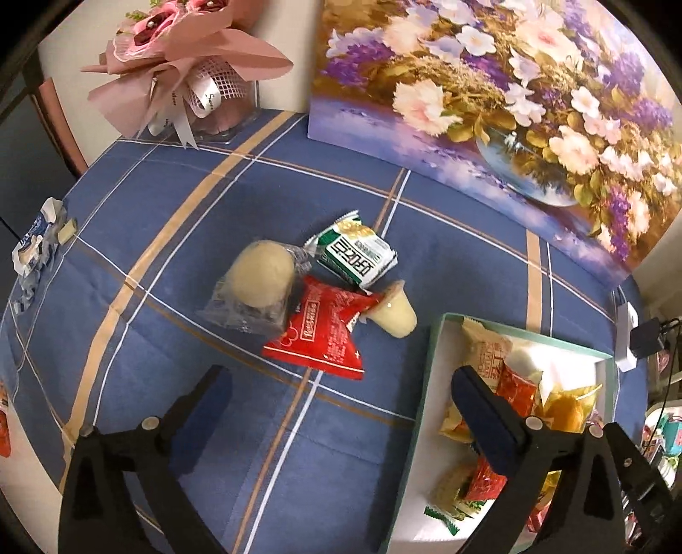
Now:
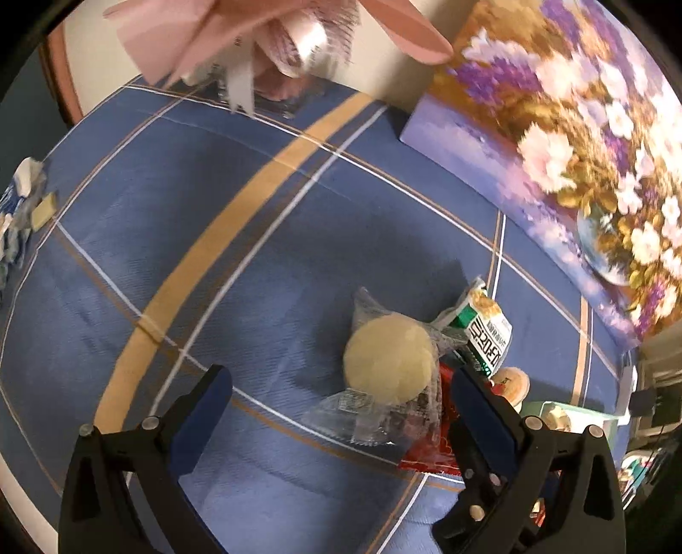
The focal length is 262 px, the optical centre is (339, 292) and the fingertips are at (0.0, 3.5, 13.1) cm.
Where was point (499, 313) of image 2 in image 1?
[372, 234]
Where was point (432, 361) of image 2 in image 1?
[290, 269]
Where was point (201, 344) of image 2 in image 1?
[158, 285]
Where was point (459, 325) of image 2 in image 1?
[320, 243]
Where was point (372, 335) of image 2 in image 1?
[244, 256]
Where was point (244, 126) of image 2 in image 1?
[195, 155]
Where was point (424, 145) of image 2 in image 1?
[325, 135]
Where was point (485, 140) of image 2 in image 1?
[366, 113]
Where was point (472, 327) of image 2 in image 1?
[335, 245]
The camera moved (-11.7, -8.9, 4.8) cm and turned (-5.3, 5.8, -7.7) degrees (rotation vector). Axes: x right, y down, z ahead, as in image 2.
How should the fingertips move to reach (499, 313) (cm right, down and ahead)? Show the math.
Match in image 1: (372, 234)
Lens distortion: too large to triangulate
Depth: about 18.7 cm
Right of the camera: about 13.2 cm
Down from the camera: about 1.7 cm
From the fingertips = (right, down, depth) - fingertips = (13.2, 1.7, 18.7) - (0.0, 3.5, 13.1) = (13.2, -1.8, 5.6) cm
If I closed now, would that point be between the fingertips? no
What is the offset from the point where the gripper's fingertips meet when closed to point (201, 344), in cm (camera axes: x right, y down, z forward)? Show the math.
Match in image 1: (158, 285)
Lens distortion: too large to triangulate
Depth: about 15.7 cm
Right of the camera: about -9.3 cm
Down from the camera: about 3.5 cm
From the fingertips = (right, down, depth) - fingertips = (-9.3, 3.5, 15.7) - (0.0, 3.5, 13.1) = (-9.3, 0.0, 2.6) cm
If I closed now, would that point be between the fingertips? no
